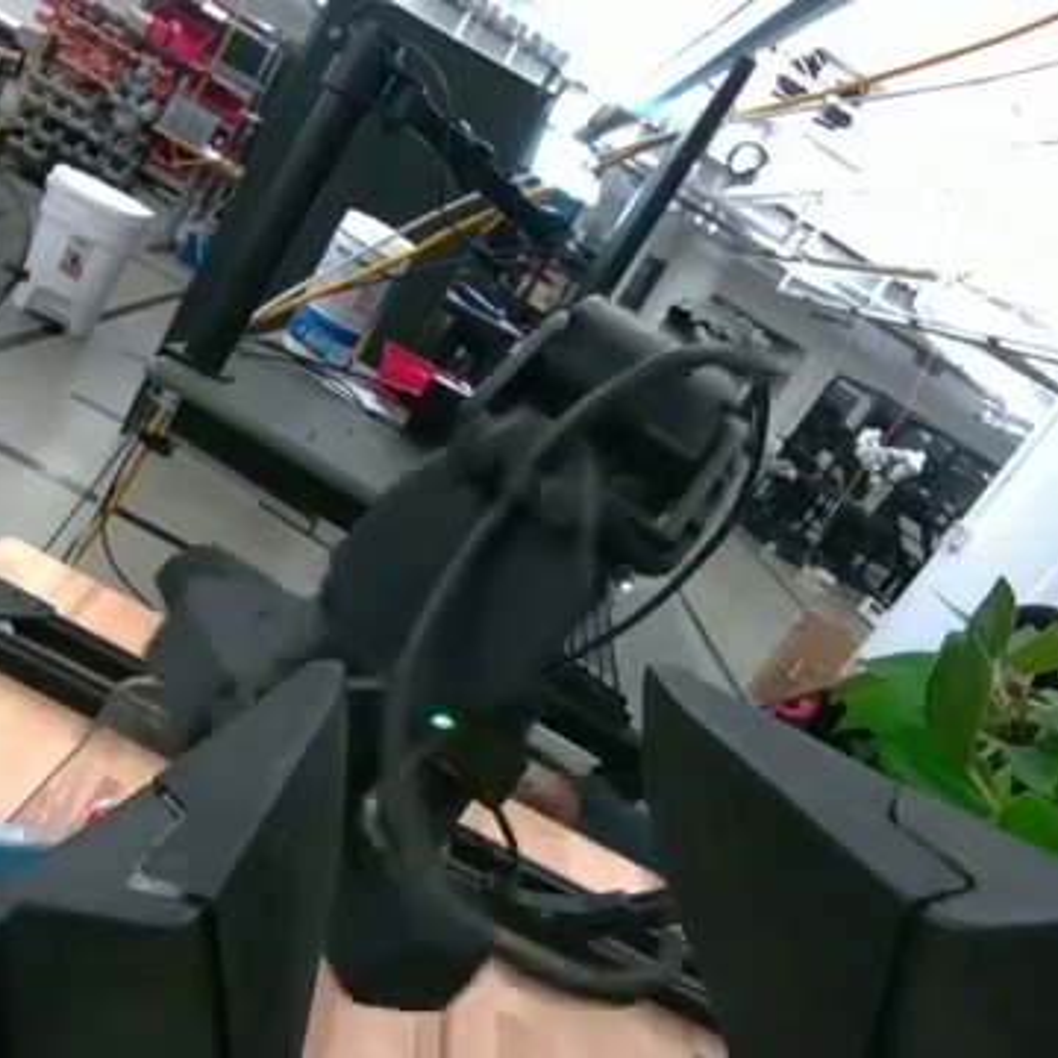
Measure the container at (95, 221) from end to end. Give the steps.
Real size ≈ 56.9 cm
Opposite edges: (40, 316), (105, 187)
Size in pixels = √((105 - 40)² + (316 - 187)²) = 144 px
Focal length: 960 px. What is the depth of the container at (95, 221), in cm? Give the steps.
Distance = focal length · real size / size in pixels = 960 · 56.9 / 144 = 379.3 cm
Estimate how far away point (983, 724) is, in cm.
30.4
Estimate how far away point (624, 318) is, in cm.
32.0
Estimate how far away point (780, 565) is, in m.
5.14
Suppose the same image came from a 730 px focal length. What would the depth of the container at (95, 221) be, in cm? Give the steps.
Distance = focal length · real size / size in pixels = 730 · 56.9 / 144 = 288.5 cm
